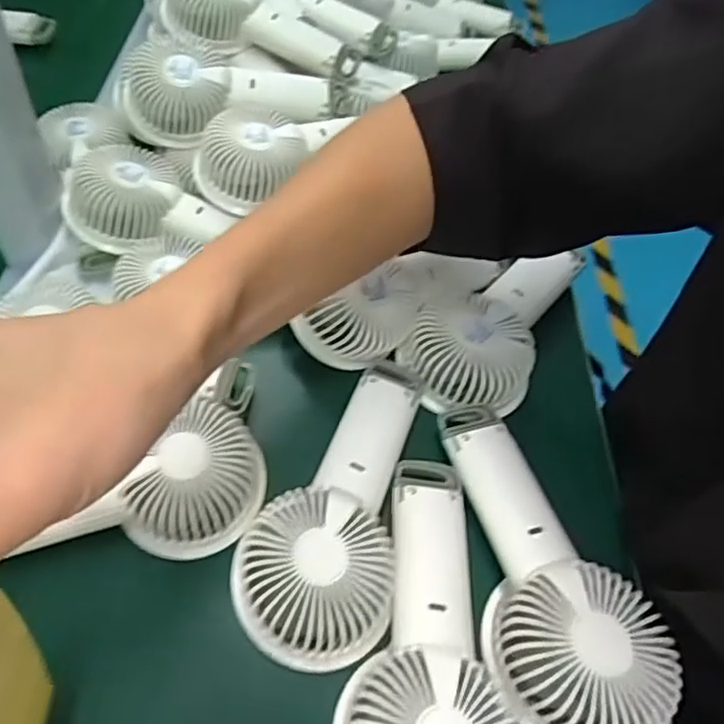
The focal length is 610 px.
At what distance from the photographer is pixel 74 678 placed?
35.1 cm

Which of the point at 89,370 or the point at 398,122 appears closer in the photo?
the point at 89,370

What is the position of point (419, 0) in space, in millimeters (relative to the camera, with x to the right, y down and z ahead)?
(63, -400, 657)

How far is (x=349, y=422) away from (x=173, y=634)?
0.171 metres

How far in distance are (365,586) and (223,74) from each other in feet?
1.256

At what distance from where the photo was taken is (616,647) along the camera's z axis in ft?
1.089

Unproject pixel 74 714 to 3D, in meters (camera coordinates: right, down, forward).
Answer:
(-0.161, 0.195, 0.342)

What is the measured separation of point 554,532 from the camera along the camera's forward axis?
0.368 m

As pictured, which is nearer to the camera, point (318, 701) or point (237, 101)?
point (318, 701)

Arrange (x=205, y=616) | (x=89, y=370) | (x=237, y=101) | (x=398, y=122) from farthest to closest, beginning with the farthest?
(x=237, y=101), (x=205, y=616), (x=398, y=122), (x=89, y=370)

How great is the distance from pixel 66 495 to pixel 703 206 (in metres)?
0.261

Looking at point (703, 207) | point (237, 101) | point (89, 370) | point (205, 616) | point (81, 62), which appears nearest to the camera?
point (89, 370)

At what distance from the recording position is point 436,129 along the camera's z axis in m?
0.312

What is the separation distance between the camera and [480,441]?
390mm

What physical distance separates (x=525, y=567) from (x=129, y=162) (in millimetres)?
376

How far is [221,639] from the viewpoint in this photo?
0.395 m

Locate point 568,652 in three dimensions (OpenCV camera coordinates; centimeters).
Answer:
(9.8, 14.0, 33.3)

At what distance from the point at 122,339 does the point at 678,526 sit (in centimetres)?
28.1

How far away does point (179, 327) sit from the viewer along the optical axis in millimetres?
196

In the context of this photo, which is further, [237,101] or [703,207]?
[237,101]

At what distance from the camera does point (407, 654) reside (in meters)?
0.322

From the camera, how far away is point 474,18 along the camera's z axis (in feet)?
2.202

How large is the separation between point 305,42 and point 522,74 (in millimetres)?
288
